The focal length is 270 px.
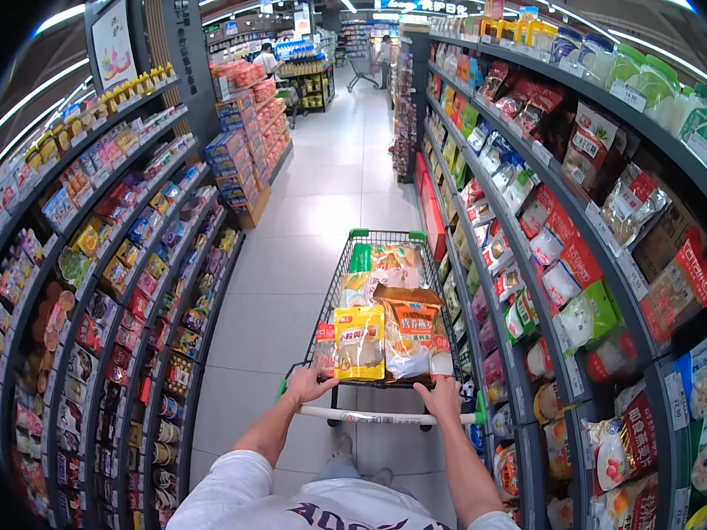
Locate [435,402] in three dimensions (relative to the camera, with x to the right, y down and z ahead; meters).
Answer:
(0.185, 0.315, 0.543)

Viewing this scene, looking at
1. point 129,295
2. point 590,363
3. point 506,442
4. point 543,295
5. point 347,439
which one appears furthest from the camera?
point 347,439

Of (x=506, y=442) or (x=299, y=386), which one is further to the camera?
(x=506, y=442)

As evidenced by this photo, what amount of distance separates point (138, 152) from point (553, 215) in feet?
6.095

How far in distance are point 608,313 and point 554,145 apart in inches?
22.52

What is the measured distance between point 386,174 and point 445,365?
254.4 cm

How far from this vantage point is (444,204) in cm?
171.6

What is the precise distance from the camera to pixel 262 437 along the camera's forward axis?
14.47 inches

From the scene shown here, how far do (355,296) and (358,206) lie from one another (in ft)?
5.821

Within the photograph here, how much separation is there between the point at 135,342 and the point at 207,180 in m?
1.371

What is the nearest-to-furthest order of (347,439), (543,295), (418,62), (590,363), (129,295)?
(590,363)
(543,295)
(129,295)
(347,439)
(418,62)

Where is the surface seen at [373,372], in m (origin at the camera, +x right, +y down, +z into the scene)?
(0.053, 0.297, 0.710)

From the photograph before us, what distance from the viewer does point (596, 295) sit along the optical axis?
43.7 centimetres

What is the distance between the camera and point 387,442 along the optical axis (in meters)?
1.287

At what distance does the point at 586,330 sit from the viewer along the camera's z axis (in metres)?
0.446

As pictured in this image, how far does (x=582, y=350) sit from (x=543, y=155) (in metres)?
0.534

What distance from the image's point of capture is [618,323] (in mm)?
364

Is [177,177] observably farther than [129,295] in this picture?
Yes

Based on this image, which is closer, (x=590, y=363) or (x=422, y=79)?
(x=590, y=363)

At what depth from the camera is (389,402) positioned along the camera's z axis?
136.6cm

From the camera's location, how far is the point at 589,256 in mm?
478

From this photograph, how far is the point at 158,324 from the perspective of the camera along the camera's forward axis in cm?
124.5

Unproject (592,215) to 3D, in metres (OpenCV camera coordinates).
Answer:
(0.501, -0.113, 0.404)
